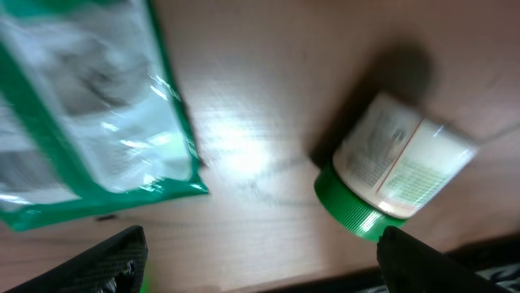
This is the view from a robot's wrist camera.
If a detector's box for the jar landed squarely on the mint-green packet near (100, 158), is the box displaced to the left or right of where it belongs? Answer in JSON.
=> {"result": "left"}
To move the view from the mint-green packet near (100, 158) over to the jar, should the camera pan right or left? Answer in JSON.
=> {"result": "right"}
